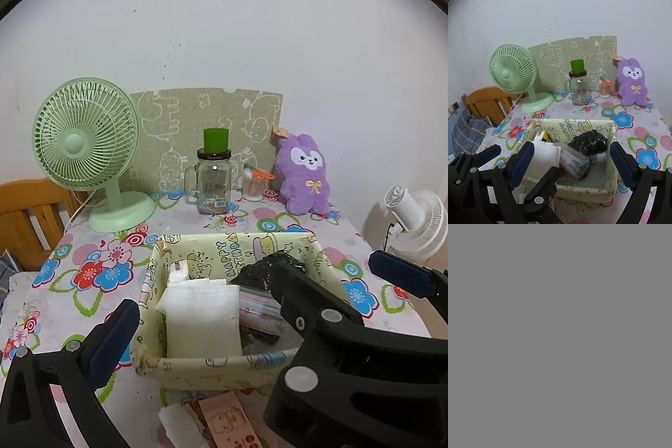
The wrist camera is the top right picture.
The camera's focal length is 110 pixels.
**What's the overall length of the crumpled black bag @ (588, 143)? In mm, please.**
72 mm

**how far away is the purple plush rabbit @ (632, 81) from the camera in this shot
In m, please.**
0.387 m

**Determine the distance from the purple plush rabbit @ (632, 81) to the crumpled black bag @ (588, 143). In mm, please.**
328 mm

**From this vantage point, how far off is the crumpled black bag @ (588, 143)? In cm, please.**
21.9 cm

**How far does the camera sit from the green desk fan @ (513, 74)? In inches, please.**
13.5 in

